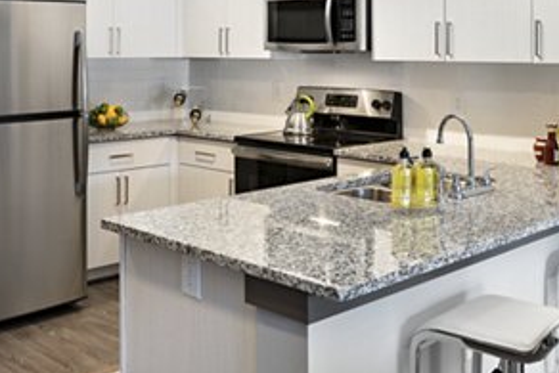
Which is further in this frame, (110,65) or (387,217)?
(110,65)

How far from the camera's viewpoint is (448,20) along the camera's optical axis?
391 cm

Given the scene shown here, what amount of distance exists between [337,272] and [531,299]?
46.0 inches

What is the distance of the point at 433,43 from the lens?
3993 millimetres

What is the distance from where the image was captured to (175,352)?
2.27 m

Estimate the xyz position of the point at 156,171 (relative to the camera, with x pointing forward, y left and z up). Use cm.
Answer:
(496, 76, 9)

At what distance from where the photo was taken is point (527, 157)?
4076 mm

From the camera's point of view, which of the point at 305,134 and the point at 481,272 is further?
the point at 305,134

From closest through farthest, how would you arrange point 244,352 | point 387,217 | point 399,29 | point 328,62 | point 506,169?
point 244,352 < point 387,217 < point 506,169 < point 399,29 < point 328,62

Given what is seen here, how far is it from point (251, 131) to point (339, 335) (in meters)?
3.36

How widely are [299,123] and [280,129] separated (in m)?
0.42

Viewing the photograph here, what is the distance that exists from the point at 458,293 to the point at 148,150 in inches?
112

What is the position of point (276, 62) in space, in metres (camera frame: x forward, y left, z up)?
(5.20, 0.02, 0.80)

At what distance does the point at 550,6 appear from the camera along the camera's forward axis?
3550mm

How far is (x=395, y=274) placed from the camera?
1899 mm

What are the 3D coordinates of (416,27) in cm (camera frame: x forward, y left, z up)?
(405, -67, 79)

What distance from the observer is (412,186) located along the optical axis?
8.83 feet

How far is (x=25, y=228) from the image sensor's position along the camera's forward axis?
157 inches

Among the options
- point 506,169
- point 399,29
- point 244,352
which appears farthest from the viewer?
point 399,29

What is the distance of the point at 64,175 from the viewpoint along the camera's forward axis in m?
4.12

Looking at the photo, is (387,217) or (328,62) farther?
(328,62)

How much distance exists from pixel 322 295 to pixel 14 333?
262 cm

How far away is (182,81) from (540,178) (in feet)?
10.2
